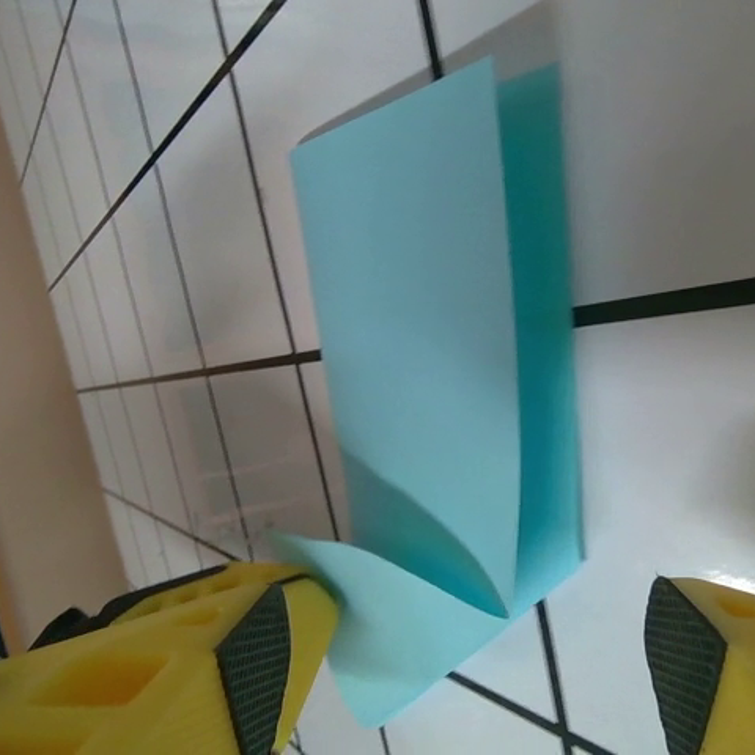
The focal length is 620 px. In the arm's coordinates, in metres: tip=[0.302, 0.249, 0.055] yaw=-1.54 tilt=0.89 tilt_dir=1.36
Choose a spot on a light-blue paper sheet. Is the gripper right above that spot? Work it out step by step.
Light-blue paper sheet: pixel (431, 200)
Where the gripper would land: (637, 520)
Offset right in the picture: about -0.051 m
Offset up in the picture: about 0.061 m
Picture right, in the arm's axes = (cos(yaw), sin(yaw)) = (cos(-1.54), sin(-1.54)) = (0.031, -1.000)
Picture up, in the arm's axes = (-sin(yaw), cos(yaw)) = (1.000, 0.031)
Move = offset right * picture right + offset up * picture up = -0.051 * (0.031, -1.000) + 0.061 * (1.000, 0.031) = (0.059, 0.053) m
Target = tip + move = (0.302, 0.249) + (0.059, 0.053) = (0.361, 0.302) m
Length of the move = sqrt(0.059^2 + 0.053^2) = 0.079 m
Lined up (within 0.02 m)? 0.079 >= 0.02, so no
